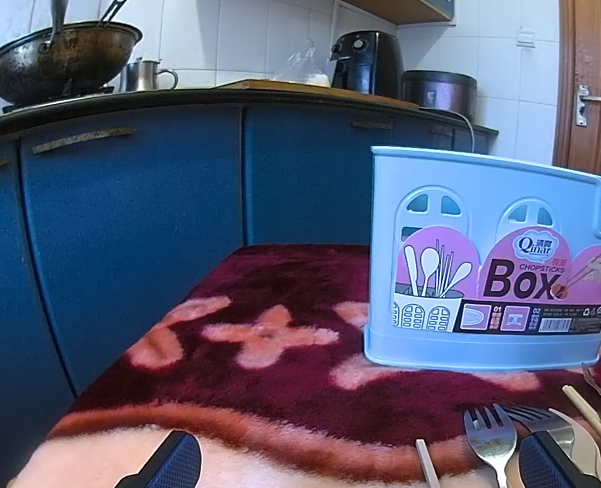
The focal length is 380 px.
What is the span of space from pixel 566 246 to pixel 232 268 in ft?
1.131

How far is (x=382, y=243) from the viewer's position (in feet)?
0.749

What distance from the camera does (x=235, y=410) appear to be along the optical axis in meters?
0.186

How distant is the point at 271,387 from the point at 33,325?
0.444 metres

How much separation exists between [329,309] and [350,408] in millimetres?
140

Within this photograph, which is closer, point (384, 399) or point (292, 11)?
point (384, 399)

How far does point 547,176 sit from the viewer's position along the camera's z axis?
0.191 metres

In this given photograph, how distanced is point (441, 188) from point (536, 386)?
0.137 meters

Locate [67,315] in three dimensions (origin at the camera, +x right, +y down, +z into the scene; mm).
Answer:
(-351, 85, 490)

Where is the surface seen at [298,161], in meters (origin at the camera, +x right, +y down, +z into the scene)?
(-0.008, -0.168, 0.766)

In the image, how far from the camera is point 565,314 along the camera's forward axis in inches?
8.30

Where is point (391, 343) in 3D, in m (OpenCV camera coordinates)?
(0.060, 0.065, 0.241)

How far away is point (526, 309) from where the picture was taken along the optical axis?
0.213 m

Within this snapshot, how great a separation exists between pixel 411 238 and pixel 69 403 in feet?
1.879

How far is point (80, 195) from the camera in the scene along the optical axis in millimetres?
483

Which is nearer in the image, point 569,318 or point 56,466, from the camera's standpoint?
point 56,466

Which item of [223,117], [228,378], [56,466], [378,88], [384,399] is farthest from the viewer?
[378,88]

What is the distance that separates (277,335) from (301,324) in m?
0.025

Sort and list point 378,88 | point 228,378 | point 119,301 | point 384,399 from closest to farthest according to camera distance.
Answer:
point 384,399 < point 228,378 < point 119,301 < point 378,88

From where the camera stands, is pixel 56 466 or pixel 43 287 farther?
pixel 43 287

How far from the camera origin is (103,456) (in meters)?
0.149

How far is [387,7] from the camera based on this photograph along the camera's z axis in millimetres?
1427

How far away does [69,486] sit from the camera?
129mm
